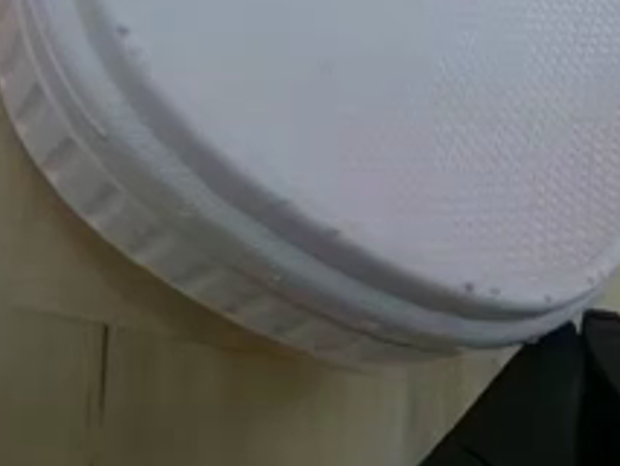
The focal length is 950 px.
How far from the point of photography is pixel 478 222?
0.102 m

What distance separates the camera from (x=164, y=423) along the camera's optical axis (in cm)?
11.1

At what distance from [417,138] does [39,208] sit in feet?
0.138

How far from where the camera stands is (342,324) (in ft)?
0.332

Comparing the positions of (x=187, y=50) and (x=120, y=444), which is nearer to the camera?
(x=187, y=50)

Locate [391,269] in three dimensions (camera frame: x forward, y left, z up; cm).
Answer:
(9.6, -0.9, -0.4)

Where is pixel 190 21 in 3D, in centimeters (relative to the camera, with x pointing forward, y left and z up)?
(8.9, 1.1, 1.9)

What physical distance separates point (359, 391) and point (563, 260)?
33 mm

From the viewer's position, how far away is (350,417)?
122 mm

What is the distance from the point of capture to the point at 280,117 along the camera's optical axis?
92 mm

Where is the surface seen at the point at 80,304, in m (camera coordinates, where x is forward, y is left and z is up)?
(0.109, 0.024, -0.008)

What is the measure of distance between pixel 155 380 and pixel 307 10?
4.5cm

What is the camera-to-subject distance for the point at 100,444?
0.354 ft

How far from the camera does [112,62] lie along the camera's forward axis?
8.6 cm

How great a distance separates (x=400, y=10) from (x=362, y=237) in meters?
0.025

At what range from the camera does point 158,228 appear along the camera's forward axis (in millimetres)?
94

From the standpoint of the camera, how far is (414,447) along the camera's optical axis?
12.5cm

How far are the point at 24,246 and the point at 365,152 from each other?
0.039 metres

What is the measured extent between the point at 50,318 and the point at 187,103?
0.110 feet
